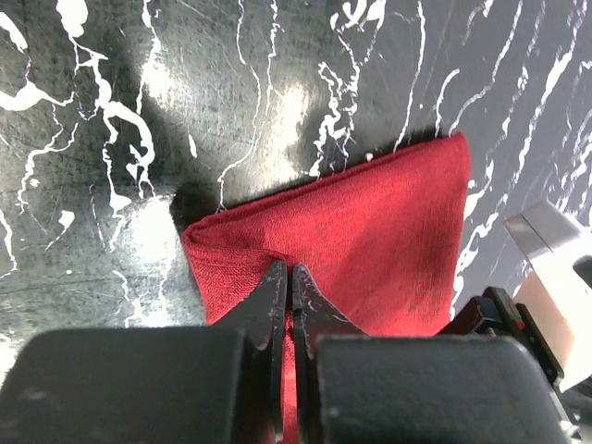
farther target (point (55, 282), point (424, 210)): point (424, 210)
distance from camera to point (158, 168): 6.1 inches
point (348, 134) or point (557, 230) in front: point (557, 230)
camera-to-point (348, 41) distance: 6.7 inches
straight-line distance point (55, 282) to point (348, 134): 6.2 inches
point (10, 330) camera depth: 6.2 inches
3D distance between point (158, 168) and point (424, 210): 6.7 inches
